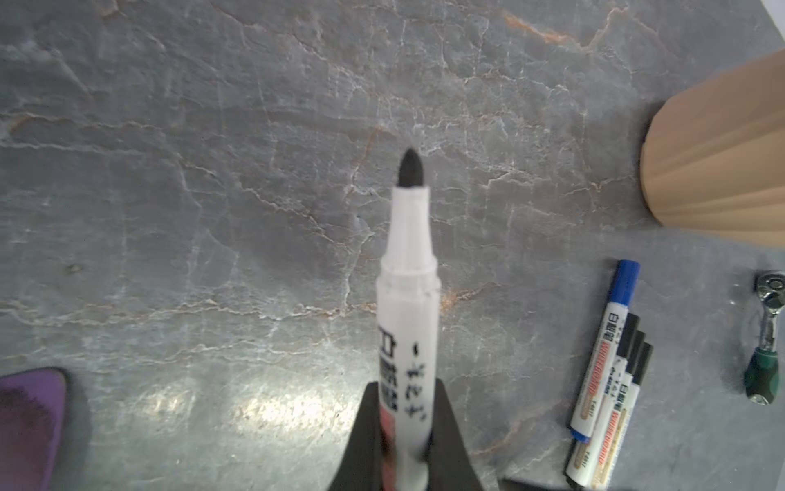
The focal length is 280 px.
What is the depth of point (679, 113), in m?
0.203
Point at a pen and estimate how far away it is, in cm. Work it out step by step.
Position in the image: (407, 282)
Opposite edges: (377, 319), (438, 319)
Size in the image = 438 − 377 = 61 px
True size ≈ 1.2 cm
Depth = focal length × true size ÷ size in the image = 280 × 1.2 ÷ 61 = 5.5 cm
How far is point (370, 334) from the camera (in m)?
0.154
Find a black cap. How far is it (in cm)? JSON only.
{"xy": [647, 348], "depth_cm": 23.4}
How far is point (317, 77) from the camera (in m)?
0.134
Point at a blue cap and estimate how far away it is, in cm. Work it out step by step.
Position in the image: (622, 290)
Opposite edges: (619, 303), (630, 260)
Size in the image = √((630 − 619)² + (303 − 260)²) = 44 px
True size ≈ 3.3 cm
Depth = focal length × true size ÷ size in the image = 280 × 3.3 ÷ 44 = 21.0 cm
